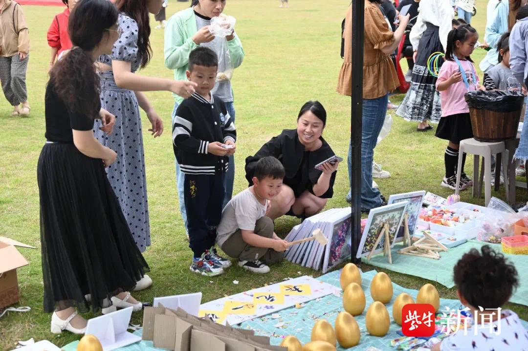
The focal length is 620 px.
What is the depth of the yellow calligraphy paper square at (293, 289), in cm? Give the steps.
Edge pixels: (280, 290), (311, 289)
Real size: about 18.1 cm
Size in the image = sqrt((311 - 280)^2 + (290 - 289)^2) = 31 px
Distance from the camera = focal length * real size / size in the image = 620 * 18.1 / 31 = 362.0 cm
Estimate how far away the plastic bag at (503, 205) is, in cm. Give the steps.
Edge pixels: (488, 203), (516, 211)
Real size: about 22.3 cm
Size in the image = sqrt((516 - 488)^2 + (211 - 203)^2) = 29 px
Distance from the camera = focal length * real size / size in the image = 620 * 22.3 / 29 = 476.8 cm
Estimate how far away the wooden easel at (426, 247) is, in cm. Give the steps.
Edge pixels: (399, 250), (440, 256)
Real size: about 27.6 cm
Size in the image = sqrt((440 - 399)^2 + (256 - 250)^2) = 41 px
Distance from the camera = focal length * real size / size in the image = 620 * 27.6 / 41 = 417.4 cm
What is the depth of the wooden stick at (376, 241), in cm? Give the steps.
Edge pixels: (384, 226), (367, 258)
Real size: about 23.5 cm
Size in the image = sqrt((384 - 367)^2 + (258 - 226)^2) = 36 px
Distance from the camera = focal length * real size / size in the image = 620 * 23.5 / 36 = 404.7 cm
